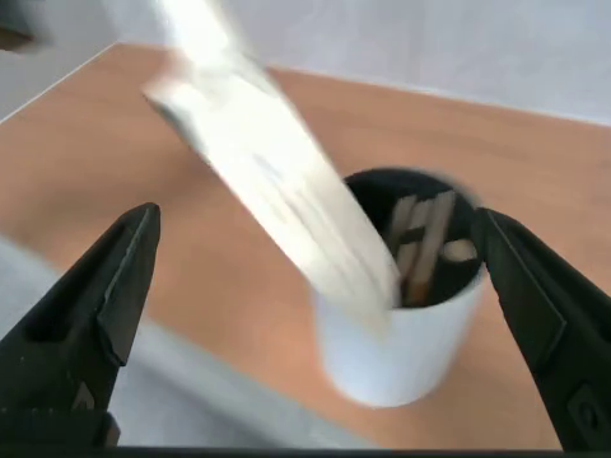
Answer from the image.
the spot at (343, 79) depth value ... 33 in
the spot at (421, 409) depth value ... 17 in
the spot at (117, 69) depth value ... 38 in
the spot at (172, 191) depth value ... 29 in
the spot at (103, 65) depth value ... 39 in
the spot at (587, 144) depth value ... 26 in
